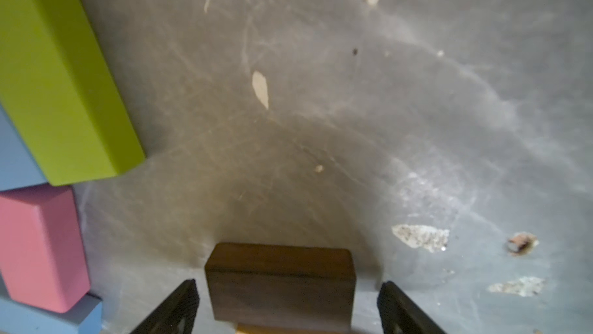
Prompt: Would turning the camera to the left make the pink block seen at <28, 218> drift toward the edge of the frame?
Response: no

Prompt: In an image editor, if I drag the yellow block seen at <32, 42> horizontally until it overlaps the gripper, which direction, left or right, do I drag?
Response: right

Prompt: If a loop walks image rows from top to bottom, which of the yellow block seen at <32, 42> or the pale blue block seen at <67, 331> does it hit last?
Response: the pale blue block

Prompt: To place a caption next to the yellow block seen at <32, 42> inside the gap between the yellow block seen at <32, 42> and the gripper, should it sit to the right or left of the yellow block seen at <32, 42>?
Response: right

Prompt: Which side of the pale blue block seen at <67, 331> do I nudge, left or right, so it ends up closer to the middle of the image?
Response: left

